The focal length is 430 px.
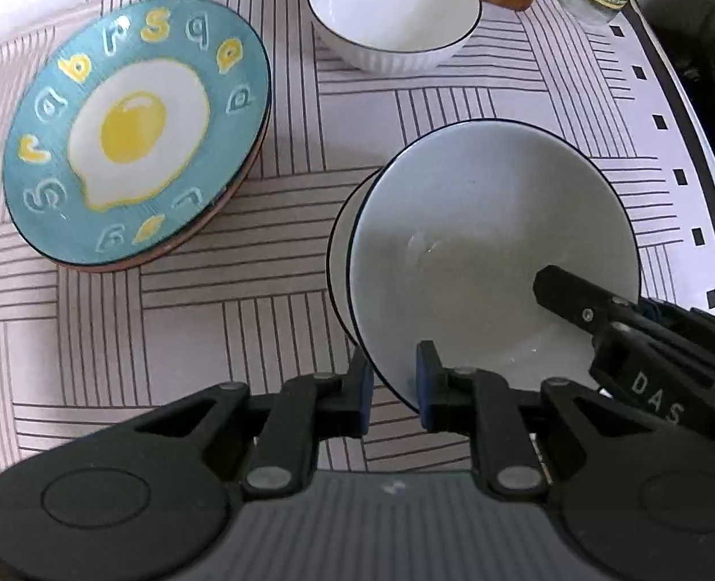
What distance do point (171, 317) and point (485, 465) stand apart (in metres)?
0.226

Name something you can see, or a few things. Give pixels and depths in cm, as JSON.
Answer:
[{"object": "teal plate", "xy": [139, 131], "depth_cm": 24.4}, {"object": "smaller white bowl", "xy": [394, 5], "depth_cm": 27.5}, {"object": "striped counter cloth", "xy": [170, 325], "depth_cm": 24.5}]

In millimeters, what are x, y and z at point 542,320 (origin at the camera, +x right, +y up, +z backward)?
(83, -14, -182)

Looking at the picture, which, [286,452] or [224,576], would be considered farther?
[286,452]

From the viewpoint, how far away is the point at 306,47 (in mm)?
289

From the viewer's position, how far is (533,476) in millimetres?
61

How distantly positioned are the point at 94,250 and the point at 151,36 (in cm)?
16.6

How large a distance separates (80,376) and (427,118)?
0.975 feet

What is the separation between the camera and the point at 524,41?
305 mm

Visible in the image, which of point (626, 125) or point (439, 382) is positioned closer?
point (439, 382)

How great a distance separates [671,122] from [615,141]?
3.70 inches

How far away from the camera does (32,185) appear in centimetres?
22.1

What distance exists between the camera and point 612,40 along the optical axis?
0.316 m

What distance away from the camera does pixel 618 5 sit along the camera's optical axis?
0.284 metres

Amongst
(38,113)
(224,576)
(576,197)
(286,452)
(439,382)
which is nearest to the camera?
(224,576)

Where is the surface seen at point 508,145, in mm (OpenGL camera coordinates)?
(59, 56, -153)

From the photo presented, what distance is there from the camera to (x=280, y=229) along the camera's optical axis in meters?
0.260

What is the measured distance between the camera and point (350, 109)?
0.280 meters
